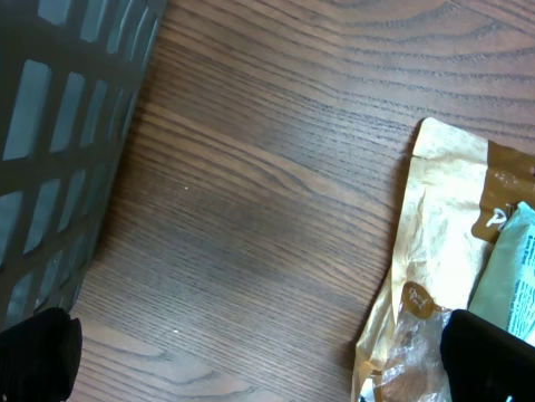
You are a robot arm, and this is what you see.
### Which is it for the tan snack bag located at 472,176 to reach the grey basket located at 52,66: farther from the camera, or closer to it?
Closer

### Seen from the wrist camera, is moving the grey basket located at 52,66 toward the tan snack bag located at 472,176 a move to the right or to the left?
Right

### Ignoring left and right, is the tan snack bag located at 472,176 up or down from the grey basket located at 52,66 in the picture?
Down

